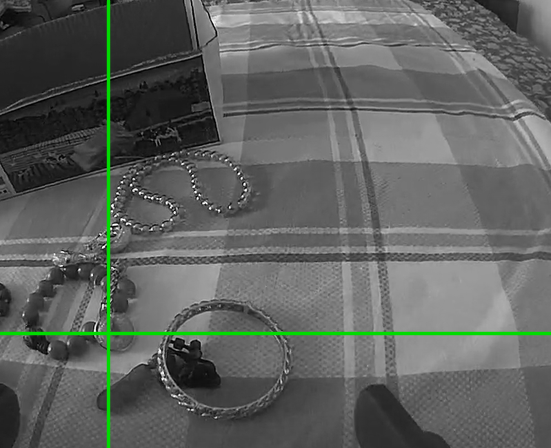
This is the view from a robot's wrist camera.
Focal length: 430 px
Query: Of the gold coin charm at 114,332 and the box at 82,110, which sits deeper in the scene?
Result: box
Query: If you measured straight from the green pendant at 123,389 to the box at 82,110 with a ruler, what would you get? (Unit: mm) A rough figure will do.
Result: 213
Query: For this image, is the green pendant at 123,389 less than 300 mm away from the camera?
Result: yes
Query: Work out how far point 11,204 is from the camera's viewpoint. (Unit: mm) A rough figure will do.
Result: 314
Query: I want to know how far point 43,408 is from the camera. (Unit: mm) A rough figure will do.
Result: 184
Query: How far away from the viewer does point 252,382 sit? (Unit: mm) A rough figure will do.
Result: 199
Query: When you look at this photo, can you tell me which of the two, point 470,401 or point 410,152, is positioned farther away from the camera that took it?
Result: point 410,152
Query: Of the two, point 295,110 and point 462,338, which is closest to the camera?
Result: point 462,338
